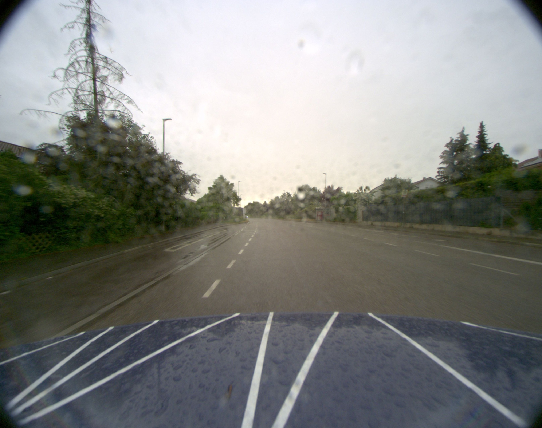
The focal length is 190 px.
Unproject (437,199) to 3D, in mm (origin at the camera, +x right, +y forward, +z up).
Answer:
(11797, 13494, 1012)

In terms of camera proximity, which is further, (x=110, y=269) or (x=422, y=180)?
(x=422, y=180)

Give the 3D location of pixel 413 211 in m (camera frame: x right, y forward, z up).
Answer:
(11.74, 15.77, 0.16)

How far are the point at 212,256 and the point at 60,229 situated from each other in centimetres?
541

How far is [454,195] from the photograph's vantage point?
1228 centimetres

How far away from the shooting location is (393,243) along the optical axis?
389 inches

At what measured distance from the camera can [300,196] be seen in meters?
74.5

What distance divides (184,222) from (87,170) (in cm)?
776

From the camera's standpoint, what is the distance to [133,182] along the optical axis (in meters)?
11.5

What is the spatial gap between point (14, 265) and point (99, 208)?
127 inches

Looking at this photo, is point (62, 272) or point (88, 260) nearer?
point (62, 272)

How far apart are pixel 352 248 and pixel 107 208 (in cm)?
1163

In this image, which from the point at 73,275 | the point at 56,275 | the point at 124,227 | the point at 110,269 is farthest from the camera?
the point at 124,227

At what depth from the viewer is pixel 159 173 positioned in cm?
1307

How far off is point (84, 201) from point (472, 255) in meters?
14.6

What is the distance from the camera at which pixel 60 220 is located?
23.2 feet

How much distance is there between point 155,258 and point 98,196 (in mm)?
6468

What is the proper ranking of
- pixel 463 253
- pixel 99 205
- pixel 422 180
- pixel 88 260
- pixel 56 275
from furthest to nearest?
1. pixel 422 180
2. pixel 99 205
3. pixel 463 253
4. pixel 88 260
5. pixel 56 275

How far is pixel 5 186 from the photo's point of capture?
19.1ft

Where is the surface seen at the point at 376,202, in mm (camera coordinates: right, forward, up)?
(12281, 22202, 1283)

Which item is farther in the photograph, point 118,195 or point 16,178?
point 118,195

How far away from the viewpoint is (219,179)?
5200cm

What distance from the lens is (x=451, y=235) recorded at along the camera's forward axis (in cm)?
1125
